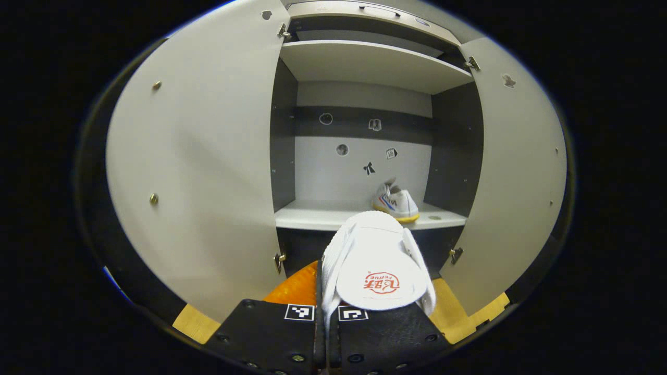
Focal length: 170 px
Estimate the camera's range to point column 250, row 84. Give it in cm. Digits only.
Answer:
16.6
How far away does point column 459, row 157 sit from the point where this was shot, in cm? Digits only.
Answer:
32.8
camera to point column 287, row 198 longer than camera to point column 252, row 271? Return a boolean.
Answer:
True
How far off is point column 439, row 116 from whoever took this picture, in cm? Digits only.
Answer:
39.6
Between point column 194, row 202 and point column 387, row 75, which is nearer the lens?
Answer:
point column 194, row 202
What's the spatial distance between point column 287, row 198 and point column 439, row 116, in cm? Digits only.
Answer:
54.1
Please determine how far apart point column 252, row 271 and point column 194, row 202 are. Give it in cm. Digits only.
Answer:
16.6
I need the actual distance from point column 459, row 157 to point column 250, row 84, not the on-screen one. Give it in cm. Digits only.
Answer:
47.2
